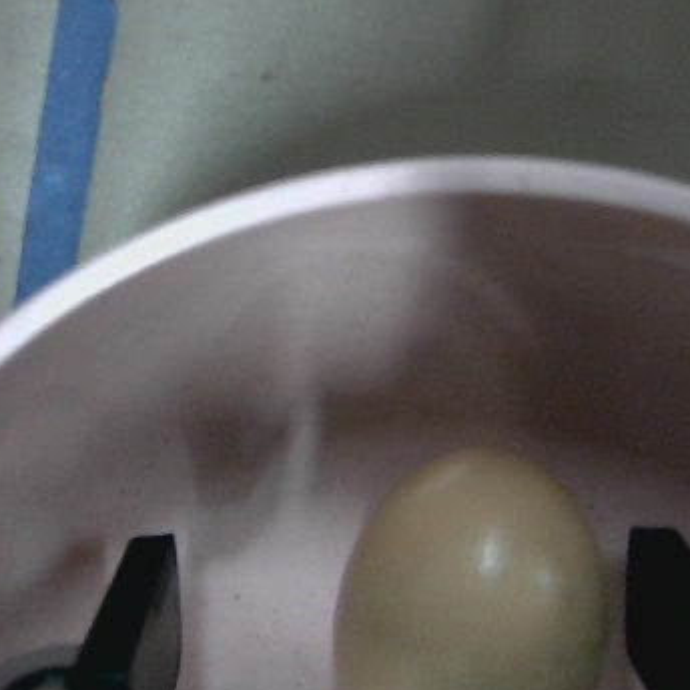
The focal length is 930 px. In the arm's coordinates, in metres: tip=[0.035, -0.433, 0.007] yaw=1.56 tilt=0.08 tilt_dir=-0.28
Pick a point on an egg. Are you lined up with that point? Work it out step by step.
Egg: pixel (470, 616)
Spot straight below the gripper: (398, 573)
Error right in the picture: about 0.009 m
Error up in the picture: about 0.010 m, ignoring height (the point only appears below the landing spot because of the viewpoint)
Picture right, in the arm's axes = (cos(yaw), sin(yaw)) = (cos(1.56), sin(1.56)) = (0.011, 1.000)
Picture up, in the arm's axes = (-sin(yaw), cos(yaw)) = (-1.000, 0.011)
Move = error right * picture right + error up * picture up = 0.009 * (0.011, 1.000) + 0.010 * (-1.000, 0.011) = (-0.010, 0.009) m
New position = tip + move = (0.035, -0.433) + (-0.010, 0.009) = (0.025, -0.424) m
Distance to move = sqrt((-0.010)^2 + 0.009^2) = 0.013 m
Lined up (within 0.02 m)? 0.013 < 0.02, so yes
